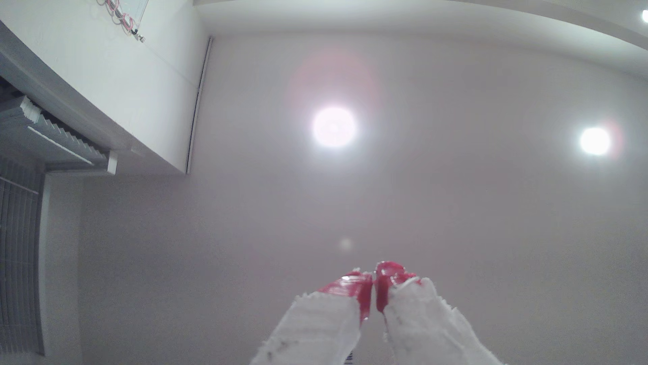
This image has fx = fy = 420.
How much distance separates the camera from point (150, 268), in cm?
86.6 centimeters
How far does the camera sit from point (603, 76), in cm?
91.6 centimeters
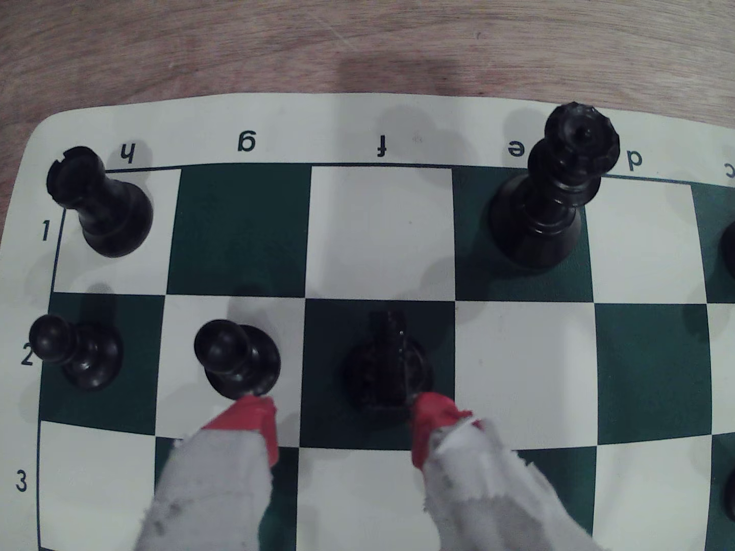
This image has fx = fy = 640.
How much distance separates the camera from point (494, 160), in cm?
16.5 centimeters
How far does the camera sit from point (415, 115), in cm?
17.0 centimeters
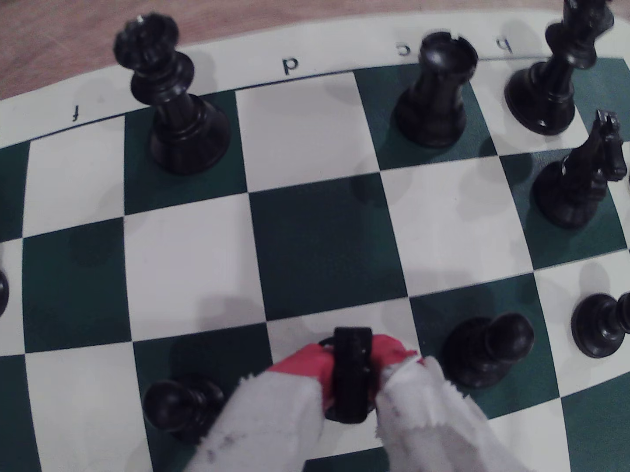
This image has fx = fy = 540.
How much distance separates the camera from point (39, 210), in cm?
14.9 centimeters
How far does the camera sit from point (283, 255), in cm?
14.3 centimeters
